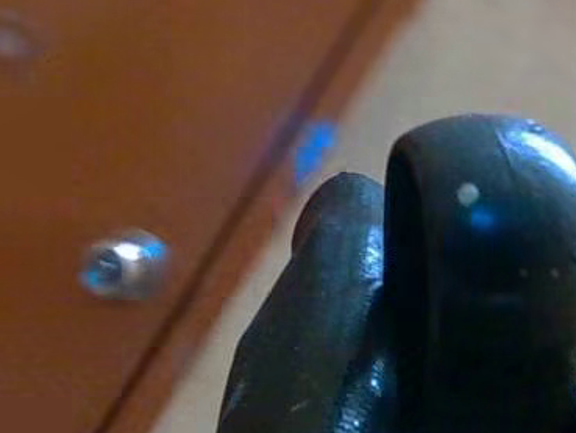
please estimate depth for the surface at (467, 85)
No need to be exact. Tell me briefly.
54 centimetres from the camera.

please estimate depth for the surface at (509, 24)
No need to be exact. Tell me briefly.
54 centimetres from the camera.

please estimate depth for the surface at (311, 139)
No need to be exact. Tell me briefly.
56 centimetres from the camera.

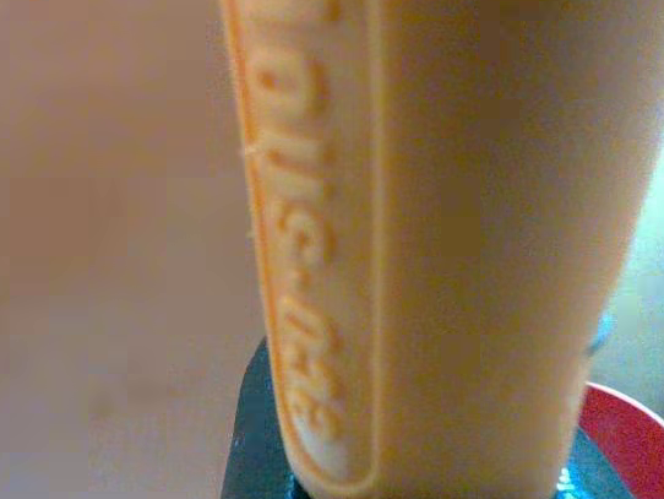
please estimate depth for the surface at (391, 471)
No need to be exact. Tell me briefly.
7 centimetres from the camera.

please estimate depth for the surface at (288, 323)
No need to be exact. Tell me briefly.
7 centimetres from the camera.

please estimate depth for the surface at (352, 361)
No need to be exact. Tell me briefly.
6 centimetres from the camera.

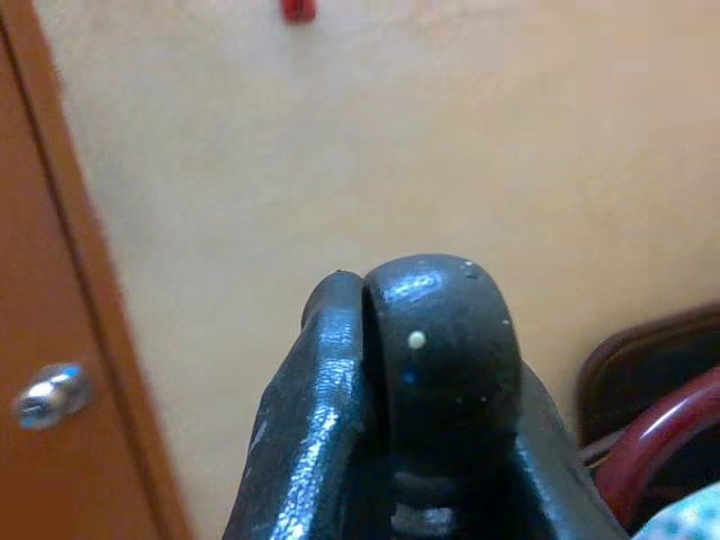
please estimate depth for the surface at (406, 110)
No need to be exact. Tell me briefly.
55 centimetres from the camera.

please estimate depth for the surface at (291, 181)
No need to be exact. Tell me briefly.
53 centimetres from the camera.

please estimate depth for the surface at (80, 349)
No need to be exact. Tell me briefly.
50 centimetres from the camera.

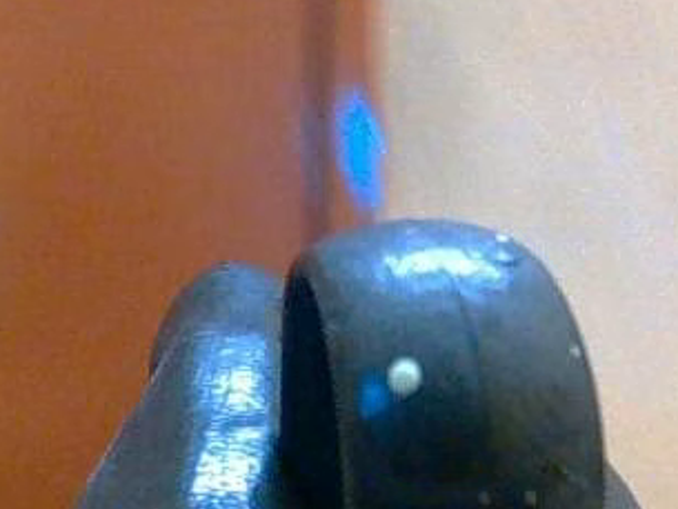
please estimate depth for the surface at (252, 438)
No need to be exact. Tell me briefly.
6 centimetres from the camera.

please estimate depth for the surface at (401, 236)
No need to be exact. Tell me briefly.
7 centimetres from the camera.

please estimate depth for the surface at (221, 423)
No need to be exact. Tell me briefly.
6 centimetres from the camera.

